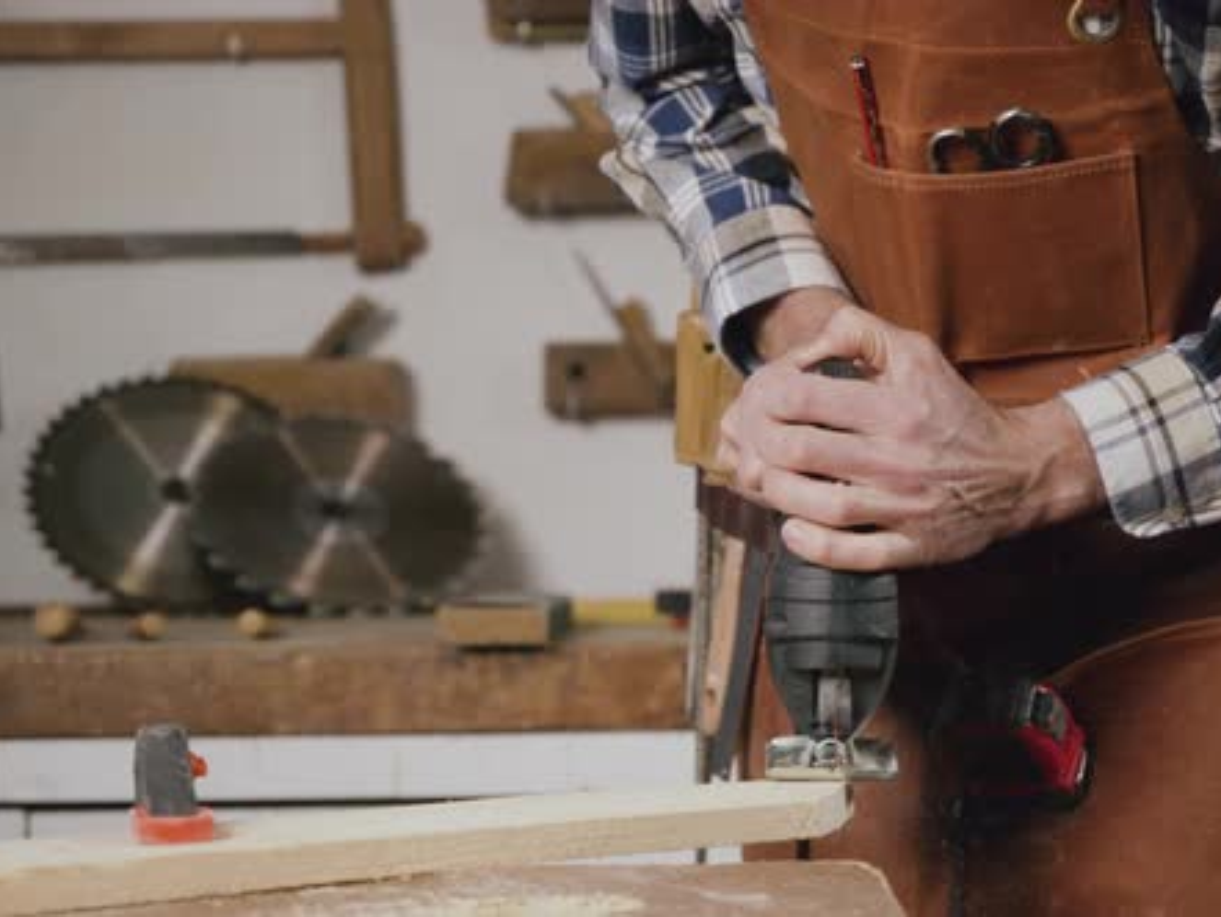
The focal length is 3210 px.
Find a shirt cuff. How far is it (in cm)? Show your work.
Pixel: (1158, 446)
Edge pixels: (1120, 368), (1200, 523)
Span in pixels = sqrt((1200 - 1120)**2 + (523 - 368)**2) = 174 px
Real span ~ 8.7 cm
Distance = focal length * real span / span in pixels = 3210 * 8.7 / 174 = 160.5 cm
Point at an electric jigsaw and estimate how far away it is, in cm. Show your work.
Pixel: (830, 658)
Edge pixels: (830, 360), (830, 774)
Span in pixels = 774 - 360 = 414 px
Real span ~ 19.9 cm
Distance = focal length * real span / span in pixels = 3210 * 19.9 / 414 = 154.3 cm
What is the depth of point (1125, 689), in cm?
169.1
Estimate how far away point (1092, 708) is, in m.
1.69
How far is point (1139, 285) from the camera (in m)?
1.68
